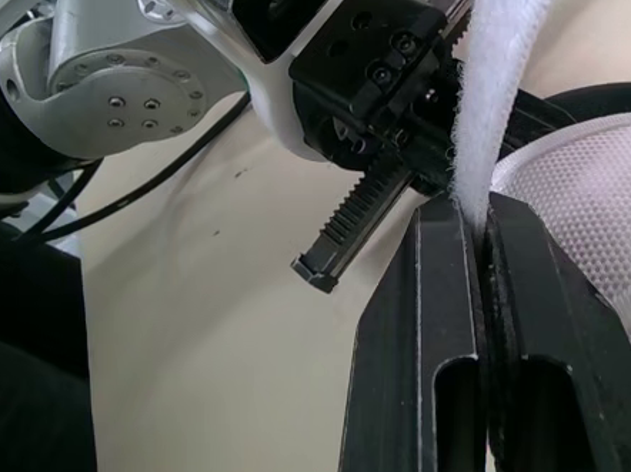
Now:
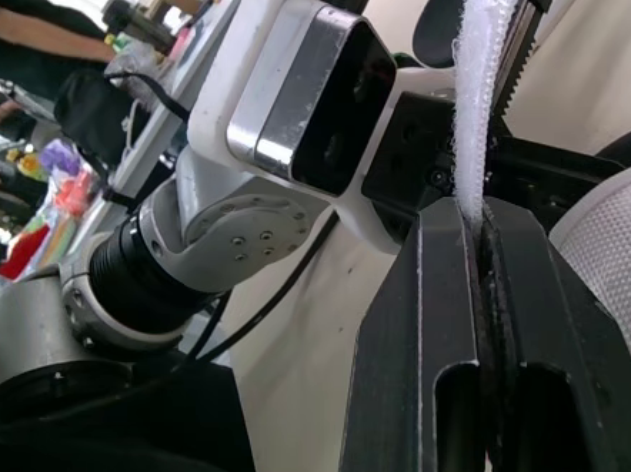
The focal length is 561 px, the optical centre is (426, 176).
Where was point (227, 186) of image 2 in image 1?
[121, 34]
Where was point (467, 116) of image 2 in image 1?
out of view
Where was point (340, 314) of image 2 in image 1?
[221, 216]
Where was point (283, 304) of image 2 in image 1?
[155, 195]
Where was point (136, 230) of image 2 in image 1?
out of view
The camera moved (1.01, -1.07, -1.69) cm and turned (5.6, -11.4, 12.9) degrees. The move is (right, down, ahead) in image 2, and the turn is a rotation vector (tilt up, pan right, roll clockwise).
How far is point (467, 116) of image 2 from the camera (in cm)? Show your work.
In image 1: out of view, so can't triangulate
Depth by eye ≈ 8.2 cm
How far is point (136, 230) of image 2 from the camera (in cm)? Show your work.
In image 1: out of view, so can't triangulate
Depth by eye ≈ 24.4 cm
